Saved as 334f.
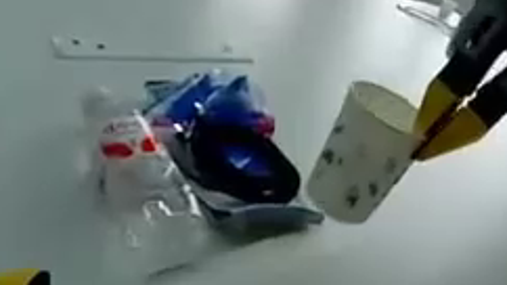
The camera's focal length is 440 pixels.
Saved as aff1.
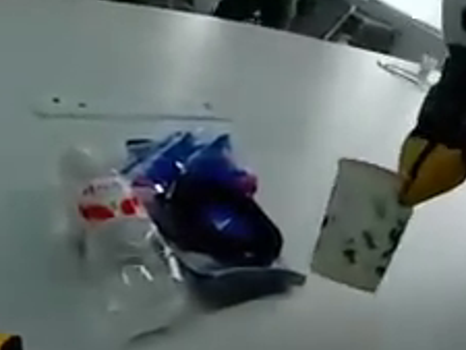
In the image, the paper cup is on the right.
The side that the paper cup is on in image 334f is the right.
